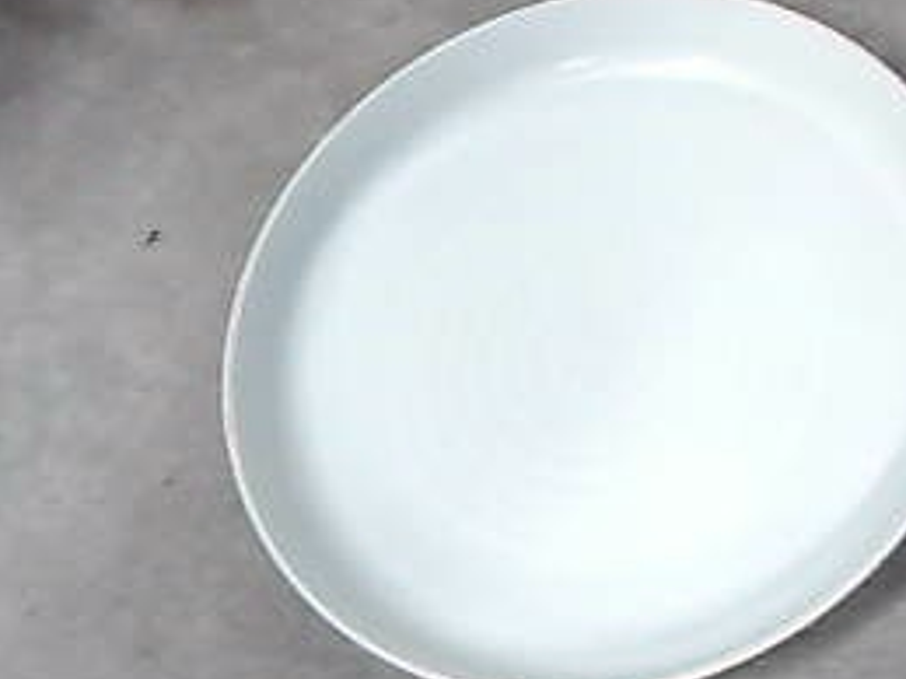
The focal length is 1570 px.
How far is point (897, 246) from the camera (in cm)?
36.8
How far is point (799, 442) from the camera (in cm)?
36.0
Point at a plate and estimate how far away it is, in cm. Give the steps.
Position in the image: (610, 320)
Endpoints: (332, 621), (886, 67)
Apparent size = √((886 - 332)² + (621 - 67)²) = 783 px
Physical size ≈ 18.5 cm
Depth = focal length × physical size / apparent size = 1570 × 18.5 / 783 = 37.1 cm
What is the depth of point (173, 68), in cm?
47.1
